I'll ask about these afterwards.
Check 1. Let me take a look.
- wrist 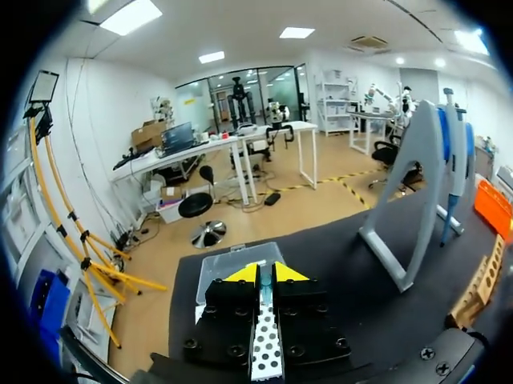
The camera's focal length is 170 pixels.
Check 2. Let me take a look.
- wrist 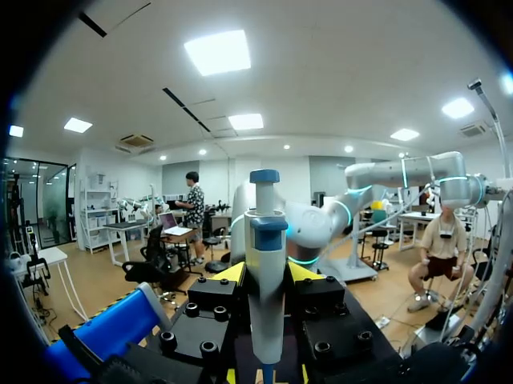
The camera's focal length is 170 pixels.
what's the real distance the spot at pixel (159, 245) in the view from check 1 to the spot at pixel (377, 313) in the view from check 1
Around 1.82 m
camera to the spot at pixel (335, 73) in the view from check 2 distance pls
Around 1.51 m
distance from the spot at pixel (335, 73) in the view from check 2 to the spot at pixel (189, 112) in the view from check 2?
Around 2.30 m
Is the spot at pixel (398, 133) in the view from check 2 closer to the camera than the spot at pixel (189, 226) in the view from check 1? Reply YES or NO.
NO
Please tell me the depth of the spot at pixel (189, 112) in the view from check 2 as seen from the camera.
Around 2.38 m
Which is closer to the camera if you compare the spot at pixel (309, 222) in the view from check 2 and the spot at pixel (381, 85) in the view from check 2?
The spot at pixel (309, 222) in the view from check 2
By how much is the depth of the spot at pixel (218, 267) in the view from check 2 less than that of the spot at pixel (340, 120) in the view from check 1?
2.07 m
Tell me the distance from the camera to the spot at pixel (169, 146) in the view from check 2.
Around 3.73 m
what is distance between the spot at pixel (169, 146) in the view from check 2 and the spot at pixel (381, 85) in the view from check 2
Around 4.62 m
